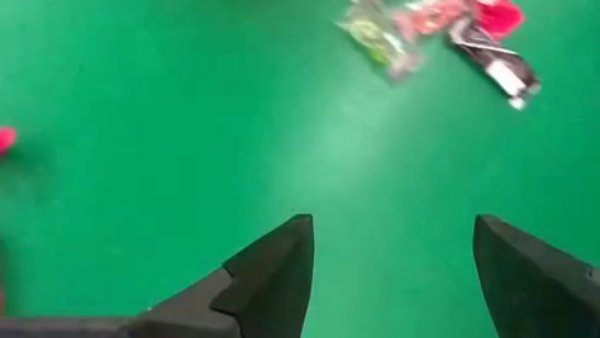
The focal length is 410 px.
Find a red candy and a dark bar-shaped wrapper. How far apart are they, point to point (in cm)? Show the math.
Red candy: at (499, 14), depth: about 33.5 cm
Dark bar-shaped wrapper: at (501, 61), depth: about 33.2 cm
Difference in the image plane: about 3.9 cm
Depth difference = 33.5 - 33.2 = 0.3 cm
Distance = sqrt(difference in the image plane^2 + depth difference^2) = sqrt(3.9^2 + 0.3^2) = 3.9 cm
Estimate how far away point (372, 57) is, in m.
0.314
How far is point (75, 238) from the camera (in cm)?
25.2
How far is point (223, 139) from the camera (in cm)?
28.0
